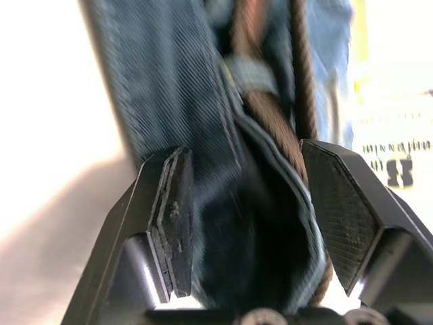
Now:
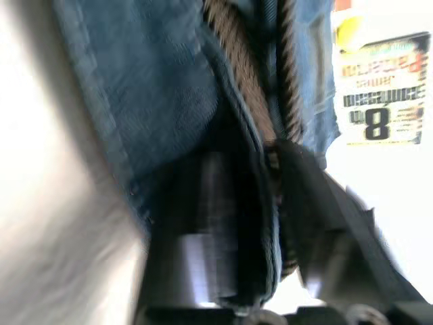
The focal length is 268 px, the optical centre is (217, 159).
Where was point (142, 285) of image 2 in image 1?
on the gripper
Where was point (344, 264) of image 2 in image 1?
on the gripper
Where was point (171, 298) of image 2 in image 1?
on the gripper
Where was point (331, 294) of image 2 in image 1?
on the gripper
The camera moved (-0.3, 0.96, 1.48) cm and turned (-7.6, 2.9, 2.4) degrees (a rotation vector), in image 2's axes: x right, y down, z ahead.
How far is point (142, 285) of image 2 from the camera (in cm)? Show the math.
Same point in image 1: it moves with the camera, so can't triangulate
Depth by eye ~ 6.2 cm
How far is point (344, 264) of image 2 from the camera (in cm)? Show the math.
Same point in image 1: it moves with the camera, so can't triangulate
Depth by eye ~ 6.6 cm
